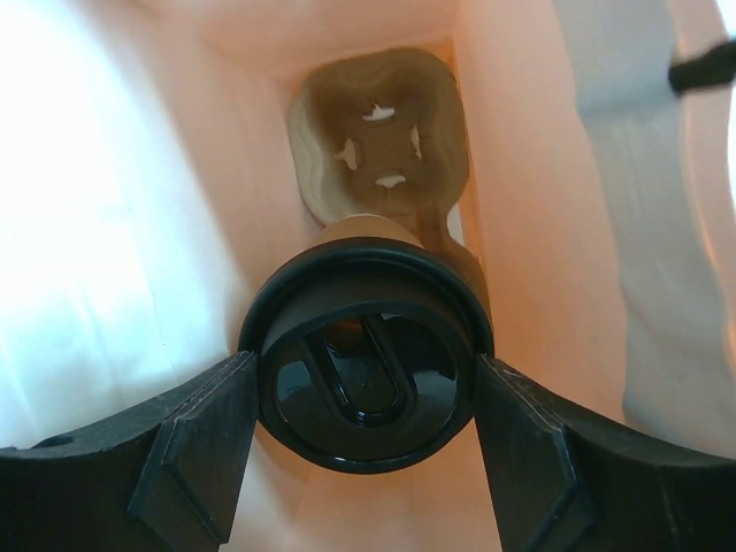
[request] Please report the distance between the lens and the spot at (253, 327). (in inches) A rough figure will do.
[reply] 6 in
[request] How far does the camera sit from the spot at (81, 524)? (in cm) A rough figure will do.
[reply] 5 cm
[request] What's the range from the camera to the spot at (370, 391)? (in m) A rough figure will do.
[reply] 0.15 m
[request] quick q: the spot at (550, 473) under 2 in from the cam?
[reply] no
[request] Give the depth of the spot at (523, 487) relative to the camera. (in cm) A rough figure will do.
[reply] 8 cm
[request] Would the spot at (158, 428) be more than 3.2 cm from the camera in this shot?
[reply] yes
